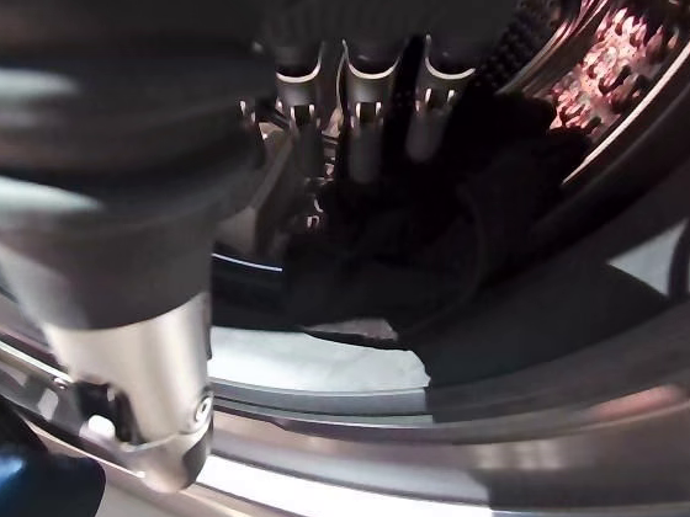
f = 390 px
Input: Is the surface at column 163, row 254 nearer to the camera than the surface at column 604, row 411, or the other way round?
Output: the surface at column 163, row 254
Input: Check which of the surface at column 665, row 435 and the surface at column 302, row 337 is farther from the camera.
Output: the surface at column 302, row 337
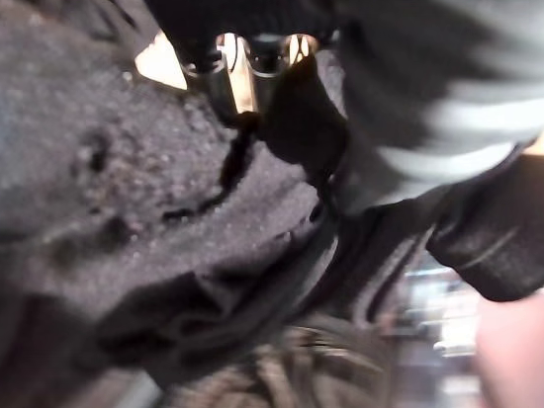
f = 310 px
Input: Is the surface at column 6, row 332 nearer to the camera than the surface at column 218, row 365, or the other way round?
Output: the surface at column 6, row 332
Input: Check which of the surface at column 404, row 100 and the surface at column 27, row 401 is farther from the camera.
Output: the surface at column 27, row 401
